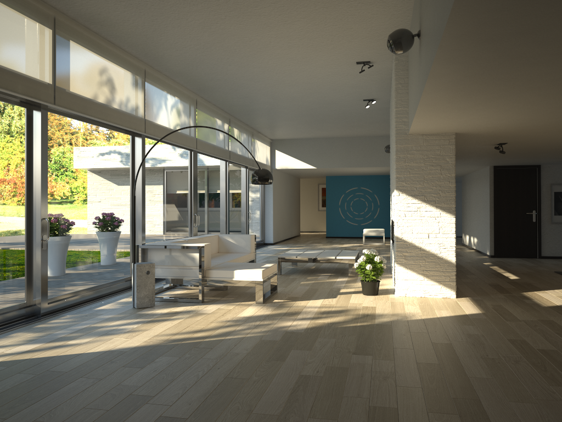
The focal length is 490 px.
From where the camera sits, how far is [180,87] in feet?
25.5

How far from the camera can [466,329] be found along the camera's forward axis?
4.26 metres

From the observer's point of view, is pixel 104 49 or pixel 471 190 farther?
pixel 471 190

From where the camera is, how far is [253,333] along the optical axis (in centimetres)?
414

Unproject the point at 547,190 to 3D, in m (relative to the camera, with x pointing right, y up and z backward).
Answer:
(5.54, 0.29, -10.13)

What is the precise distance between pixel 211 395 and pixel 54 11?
403 cm

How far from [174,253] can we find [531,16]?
14.4 ft

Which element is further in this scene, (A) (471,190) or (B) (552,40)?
(A) (471,190)

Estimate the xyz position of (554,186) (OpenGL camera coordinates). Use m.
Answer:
(5.67, 0.38, -10.09)

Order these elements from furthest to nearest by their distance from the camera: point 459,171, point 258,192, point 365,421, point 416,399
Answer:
point 258,192
point 459,171
point 416,399
point 365,421

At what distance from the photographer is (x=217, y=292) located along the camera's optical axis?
243 inches

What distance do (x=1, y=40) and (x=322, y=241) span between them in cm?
1225

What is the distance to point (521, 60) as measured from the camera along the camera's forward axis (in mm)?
2938

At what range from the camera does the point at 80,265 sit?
5.49 meters

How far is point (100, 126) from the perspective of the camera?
5.87m

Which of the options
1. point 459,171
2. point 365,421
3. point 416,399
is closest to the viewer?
point 365,421

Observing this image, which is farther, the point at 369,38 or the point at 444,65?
the point at 369,38

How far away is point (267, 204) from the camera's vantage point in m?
14.1

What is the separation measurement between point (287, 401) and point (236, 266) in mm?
3185

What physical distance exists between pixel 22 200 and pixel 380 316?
12.0 feet

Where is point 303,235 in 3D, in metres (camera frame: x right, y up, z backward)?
(0.89, -1.20, -19.00)

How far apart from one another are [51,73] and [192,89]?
11.4 feet

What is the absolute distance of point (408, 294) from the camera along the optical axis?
584 centimetres
